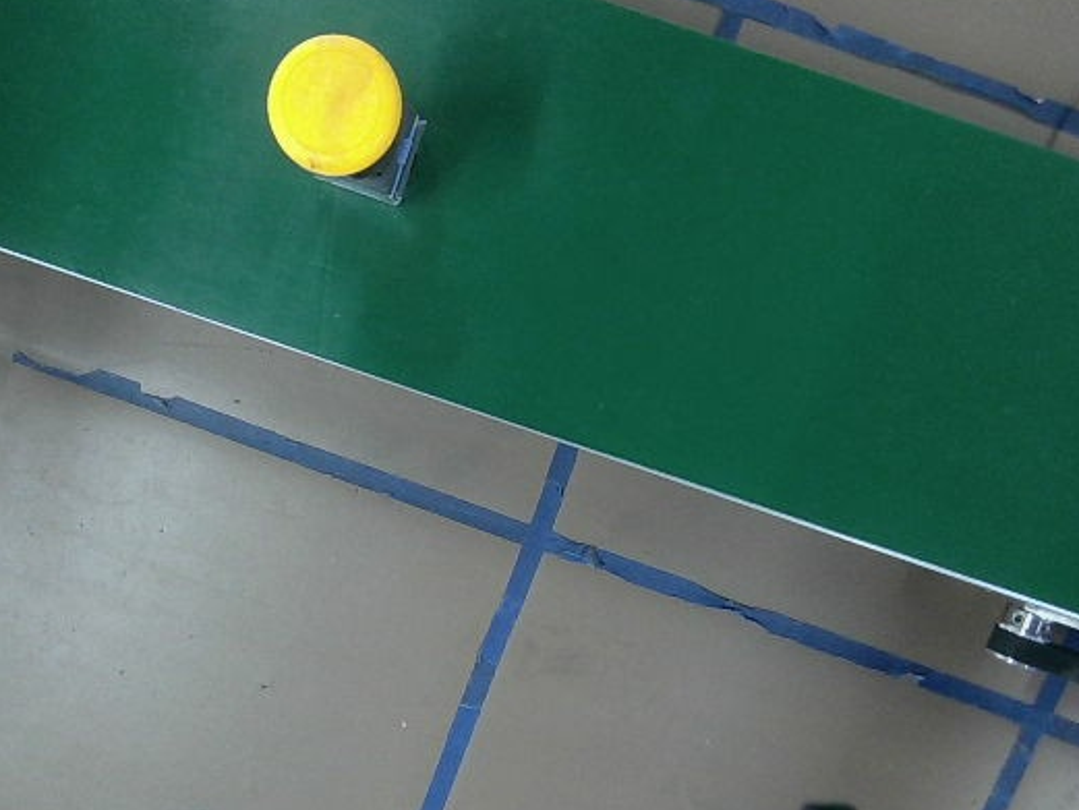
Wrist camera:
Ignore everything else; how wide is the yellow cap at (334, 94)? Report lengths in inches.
1.6 inches

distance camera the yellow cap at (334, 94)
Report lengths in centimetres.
29.1 centimetres

